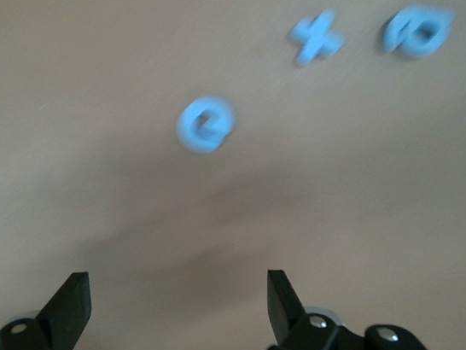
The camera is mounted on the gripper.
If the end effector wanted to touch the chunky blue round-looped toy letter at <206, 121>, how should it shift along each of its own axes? right by 1.6 cm; up by 7.8 cm; forward by 6.1 cm
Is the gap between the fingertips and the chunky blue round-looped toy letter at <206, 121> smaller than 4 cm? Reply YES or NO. NO
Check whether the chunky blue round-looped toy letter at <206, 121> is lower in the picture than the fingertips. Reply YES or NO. NO
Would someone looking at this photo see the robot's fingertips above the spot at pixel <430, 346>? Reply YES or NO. YES
